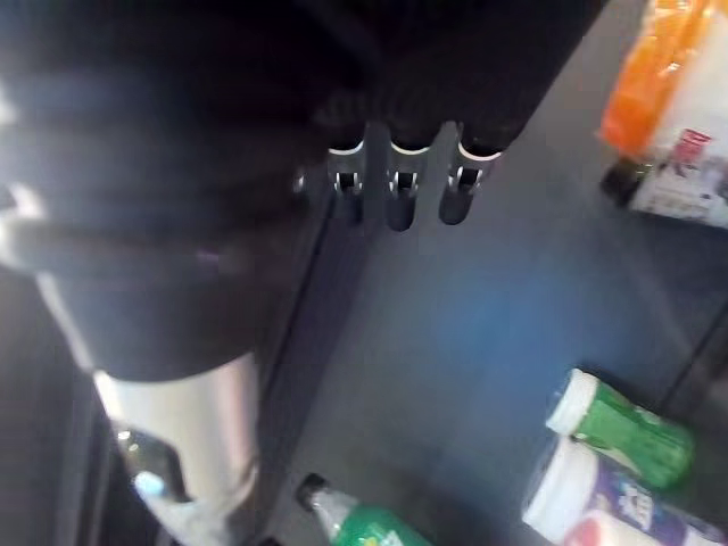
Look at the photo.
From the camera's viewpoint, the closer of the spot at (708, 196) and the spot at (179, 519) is the spot at (179, 519).
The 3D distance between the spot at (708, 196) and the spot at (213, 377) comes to 25.5 cm.
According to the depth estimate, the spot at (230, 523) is 8.6 cm from the camera.
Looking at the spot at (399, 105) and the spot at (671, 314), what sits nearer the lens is the spot at (399, 105).
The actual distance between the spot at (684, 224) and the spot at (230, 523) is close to 30.6 cm.
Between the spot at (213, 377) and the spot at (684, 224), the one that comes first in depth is the spot at (213, 377).
